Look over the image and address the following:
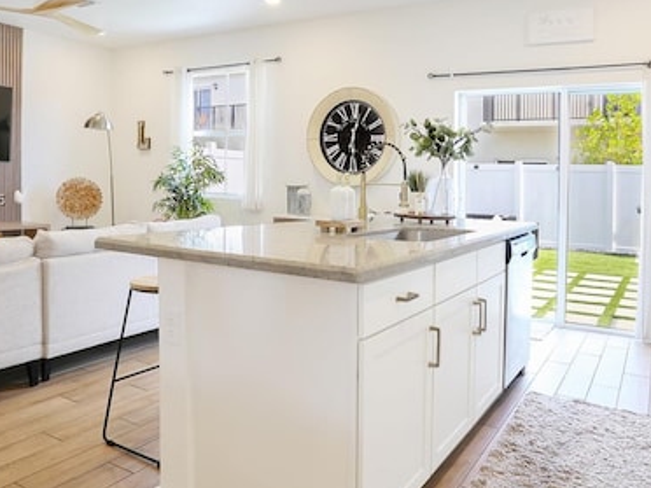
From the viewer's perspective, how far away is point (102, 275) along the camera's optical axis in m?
3.52

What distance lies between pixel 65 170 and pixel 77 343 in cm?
385

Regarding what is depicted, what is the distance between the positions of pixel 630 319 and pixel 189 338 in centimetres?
390

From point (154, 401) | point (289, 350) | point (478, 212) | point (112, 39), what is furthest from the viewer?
point (112, 39)

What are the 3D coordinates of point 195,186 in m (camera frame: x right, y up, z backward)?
(-1.37, 0.62, -6.05)

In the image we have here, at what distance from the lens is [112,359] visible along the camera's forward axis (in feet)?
12.6

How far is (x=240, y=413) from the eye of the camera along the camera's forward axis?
193cm

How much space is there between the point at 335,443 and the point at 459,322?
85cm

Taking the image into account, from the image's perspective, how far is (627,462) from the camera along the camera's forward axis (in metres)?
2.46

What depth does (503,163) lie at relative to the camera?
16.2 feet

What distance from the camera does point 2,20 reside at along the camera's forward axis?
18.8ft

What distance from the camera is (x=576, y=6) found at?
4252 mm

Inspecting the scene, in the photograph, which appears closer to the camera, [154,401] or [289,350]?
[289,350]

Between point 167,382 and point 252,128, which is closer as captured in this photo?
point 167,382

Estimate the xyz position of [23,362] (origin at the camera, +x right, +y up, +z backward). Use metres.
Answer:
(-1.66, -0.65, -3.26)

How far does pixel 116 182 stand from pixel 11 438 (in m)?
4.84

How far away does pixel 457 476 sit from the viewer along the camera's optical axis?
2367 millimetres

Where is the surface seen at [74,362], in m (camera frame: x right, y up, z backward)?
(-1.59, -0.74, -3.73)

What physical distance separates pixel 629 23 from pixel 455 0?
1.39m

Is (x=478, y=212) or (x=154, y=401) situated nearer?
(x=154, y=401)

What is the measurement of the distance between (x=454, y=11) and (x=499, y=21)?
419mm

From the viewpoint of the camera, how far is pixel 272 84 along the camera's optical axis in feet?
19.1

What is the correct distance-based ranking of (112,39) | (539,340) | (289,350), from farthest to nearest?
(112,39)
(539,340)
(289,350)
